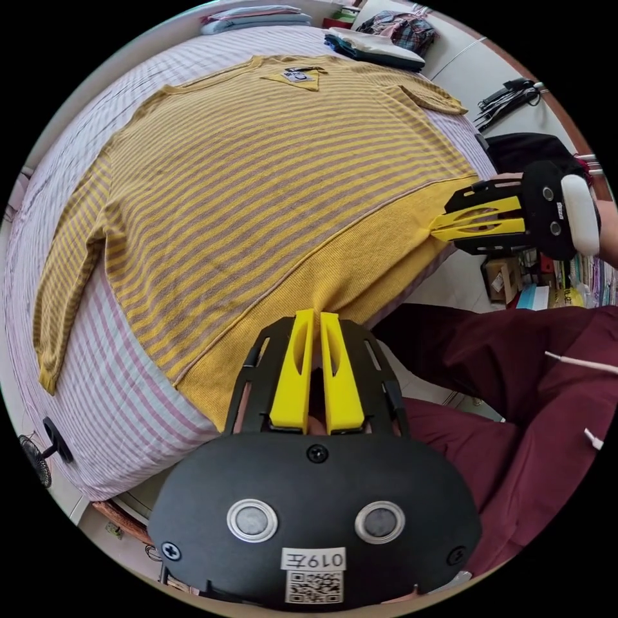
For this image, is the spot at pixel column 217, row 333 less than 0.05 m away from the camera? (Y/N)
N
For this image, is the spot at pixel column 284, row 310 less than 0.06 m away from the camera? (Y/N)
N
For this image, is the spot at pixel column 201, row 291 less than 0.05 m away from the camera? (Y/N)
N
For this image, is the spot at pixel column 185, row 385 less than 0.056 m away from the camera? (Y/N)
N
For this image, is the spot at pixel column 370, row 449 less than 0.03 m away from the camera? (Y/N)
N
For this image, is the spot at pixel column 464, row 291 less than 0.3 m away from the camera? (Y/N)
N
